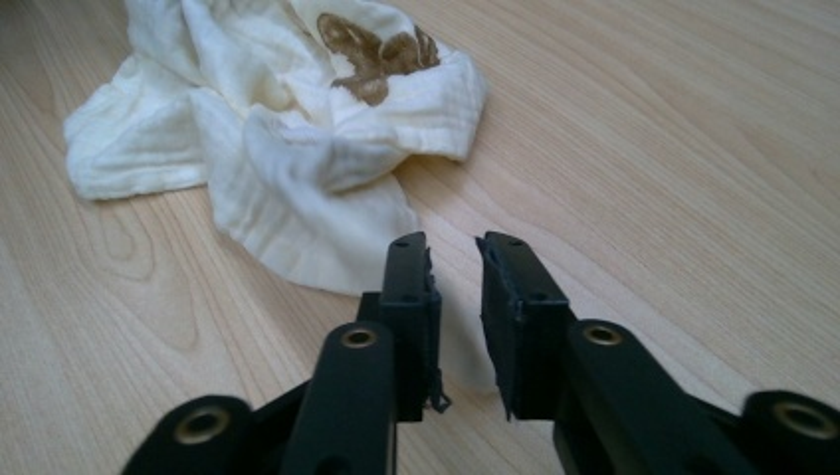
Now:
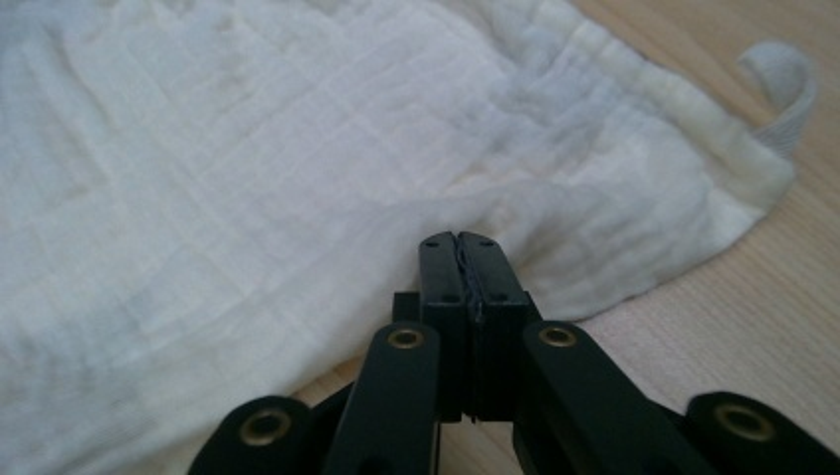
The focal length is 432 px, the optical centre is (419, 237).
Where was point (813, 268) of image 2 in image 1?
[715, 203]
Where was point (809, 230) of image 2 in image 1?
[712, 181]
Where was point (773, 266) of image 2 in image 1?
[689, 202]
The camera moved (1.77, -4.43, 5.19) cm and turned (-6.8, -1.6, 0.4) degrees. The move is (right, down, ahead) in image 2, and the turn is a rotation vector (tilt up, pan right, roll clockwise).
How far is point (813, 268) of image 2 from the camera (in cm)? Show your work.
Same point in image 1: (715, 203)
Lens distortion: small
Without the rotation = (715, 203) rotated by (6.8, 1.6, -0.4) degrees = (738, 147)
Parallax in y = 147 - 268 = -121 px
Pixels from centre = 147 - 237 = -90 px
Depth = (focal length * move down - pixels from centre * move ahead) / parallax = (432 * (-4.43) - (-90) * 5.19) / (-121) = (-1913.76 - (-467.1)) / (-121) = -1446.66 / (-121) = 12.0 cm
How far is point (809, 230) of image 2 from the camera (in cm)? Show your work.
Same point in image 1: (712, 181)
Lens distortion: small
Without the rotation = (712, 181) rotated by (6.8, 1.6, -0.4) degrees = (737, 124)
Parallax in y = 124 - 230 = -106 px
Pixels from centre = 124 - 237 = -113 px
Depth = (focal length * move down - pixels from centre * move ahead) / parallax = (432 * (-4.43) - (-113) * 5.19) / (-106) = (-1913.76 - (-586.47)) / (-106) = -1327.29 / (-106) = 12.5 cm
